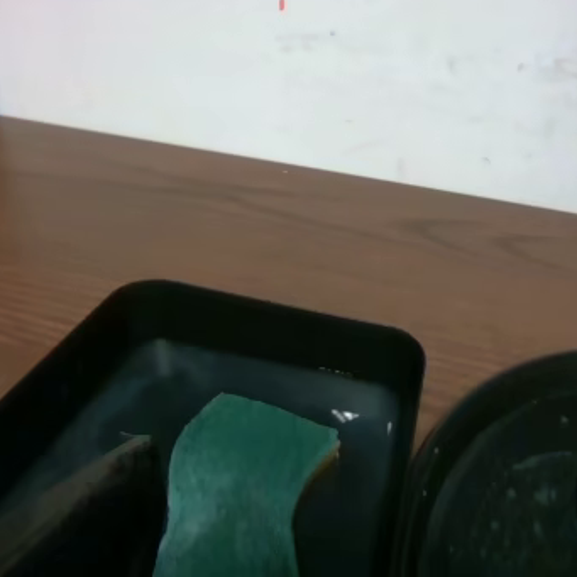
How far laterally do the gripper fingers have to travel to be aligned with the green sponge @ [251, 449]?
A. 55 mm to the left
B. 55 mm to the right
A
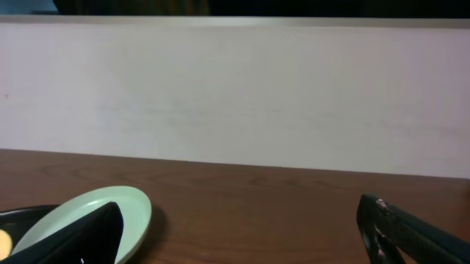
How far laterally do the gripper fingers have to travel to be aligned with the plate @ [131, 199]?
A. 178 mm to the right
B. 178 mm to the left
B
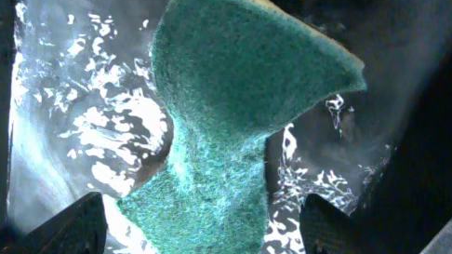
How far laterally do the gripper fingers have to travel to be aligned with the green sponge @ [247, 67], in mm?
15 mm to the right
